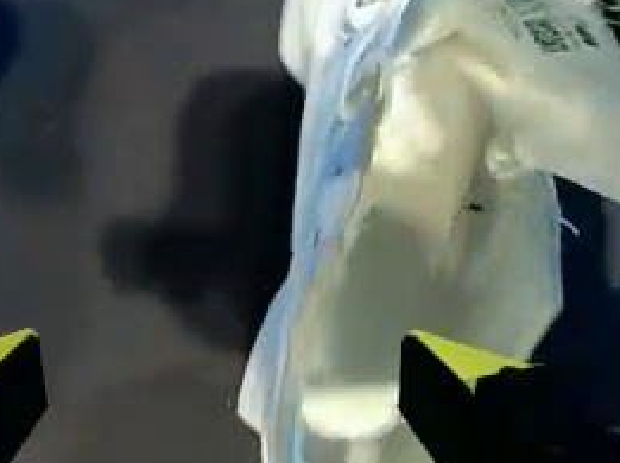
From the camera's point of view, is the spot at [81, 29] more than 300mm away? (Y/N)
N.

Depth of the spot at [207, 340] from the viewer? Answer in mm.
232mm.

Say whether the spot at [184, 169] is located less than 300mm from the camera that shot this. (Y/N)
Y.

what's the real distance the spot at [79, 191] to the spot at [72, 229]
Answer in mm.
19mm.

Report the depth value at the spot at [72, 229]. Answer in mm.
224mm.

